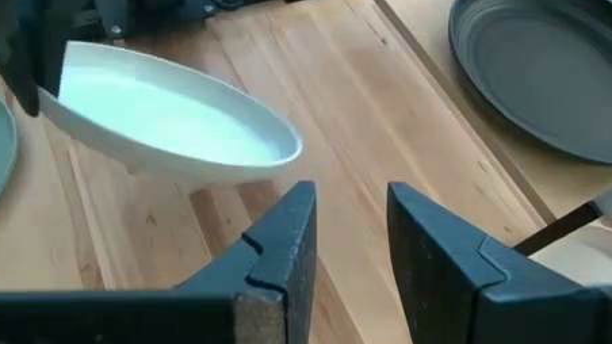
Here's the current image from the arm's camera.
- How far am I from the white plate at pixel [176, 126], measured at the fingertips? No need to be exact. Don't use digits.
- Twenty-six centimetres.
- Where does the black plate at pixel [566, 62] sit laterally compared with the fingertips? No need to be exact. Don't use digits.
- Twenty centimetres right.
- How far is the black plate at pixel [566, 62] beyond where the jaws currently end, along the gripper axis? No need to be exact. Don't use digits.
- Twenty-seven centimetres.
